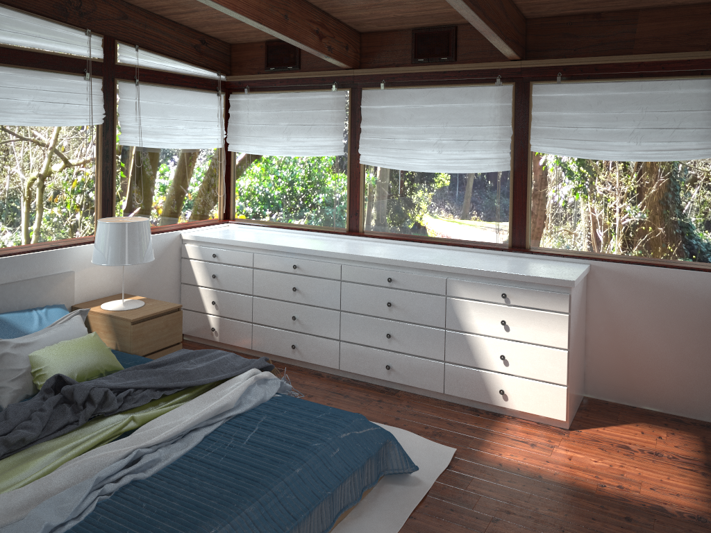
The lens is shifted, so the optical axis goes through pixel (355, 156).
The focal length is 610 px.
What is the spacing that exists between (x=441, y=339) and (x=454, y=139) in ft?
4.73

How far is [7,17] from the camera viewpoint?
3.81m

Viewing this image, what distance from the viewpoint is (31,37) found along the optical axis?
3.95 m

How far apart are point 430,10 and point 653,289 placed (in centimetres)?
237

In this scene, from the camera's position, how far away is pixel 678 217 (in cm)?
385

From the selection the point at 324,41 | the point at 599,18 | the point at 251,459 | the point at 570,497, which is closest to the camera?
the point at 251,459

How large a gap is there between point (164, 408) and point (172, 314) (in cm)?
126

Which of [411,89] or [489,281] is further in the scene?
[411,89]

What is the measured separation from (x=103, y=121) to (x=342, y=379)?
253 cm

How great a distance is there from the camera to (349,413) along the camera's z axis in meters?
3.01

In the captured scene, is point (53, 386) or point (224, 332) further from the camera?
point (224, 332)

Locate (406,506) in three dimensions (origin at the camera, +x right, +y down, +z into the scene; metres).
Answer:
(0.23, 1.57, 2.72)

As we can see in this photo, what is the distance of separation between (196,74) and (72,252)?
1.86 metres

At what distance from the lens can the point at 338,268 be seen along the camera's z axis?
425cm

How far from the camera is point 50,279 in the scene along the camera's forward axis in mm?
3948

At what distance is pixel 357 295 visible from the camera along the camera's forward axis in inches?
164

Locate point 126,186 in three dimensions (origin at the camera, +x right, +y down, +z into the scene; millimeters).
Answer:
(-1771, 229, 4675)

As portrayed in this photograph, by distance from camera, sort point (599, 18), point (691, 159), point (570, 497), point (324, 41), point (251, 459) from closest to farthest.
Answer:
point (251, 459) < point (570, 497) < point (691, 159) < point (599, 18) < point (324, 41)

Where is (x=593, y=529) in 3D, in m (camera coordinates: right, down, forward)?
(1.02, 1.60, 2.61)

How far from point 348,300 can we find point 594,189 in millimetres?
1840

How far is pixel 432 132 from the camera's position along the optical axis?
4.58 metres

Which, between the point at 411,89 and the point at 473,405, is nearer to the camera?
the point at 473,405

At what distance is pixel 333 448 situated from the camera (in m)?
2.71
